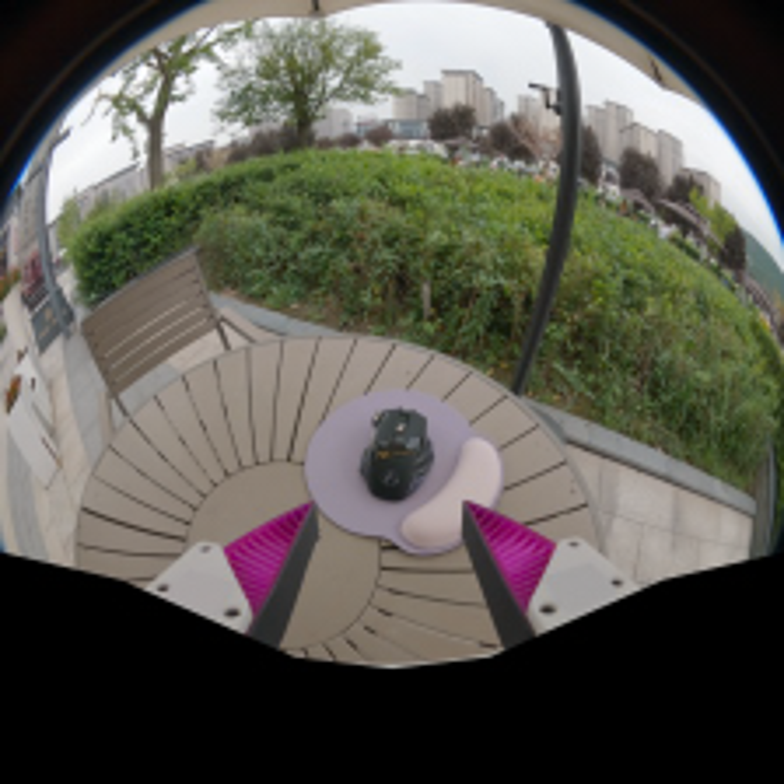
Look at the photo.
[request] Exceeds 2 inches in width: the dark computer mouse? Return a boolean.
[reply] True
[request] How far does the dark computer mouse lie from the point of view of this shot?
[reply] Roughly 13.5 inches.
